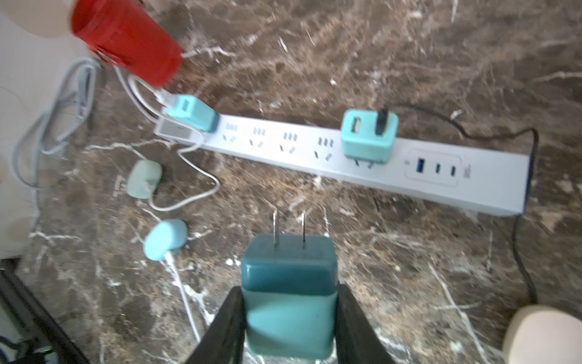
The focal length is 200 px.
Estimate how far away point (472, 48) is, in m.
0.21
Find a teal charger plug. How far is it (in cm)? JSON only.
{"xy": [289, 293], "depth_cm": 8.3}
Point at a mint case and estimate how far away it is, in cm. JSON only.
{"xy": [145, 182], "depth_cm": 30.9}
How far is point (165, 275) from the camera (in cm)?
29.2
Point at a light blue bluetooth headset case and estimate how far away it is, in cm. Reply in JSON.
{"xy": [165, 238], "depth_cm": 27.2}
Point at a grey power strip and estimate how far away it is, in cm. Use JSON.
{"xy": [314, 151], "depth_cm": 21.7}
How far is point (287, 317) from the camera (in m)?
0.09
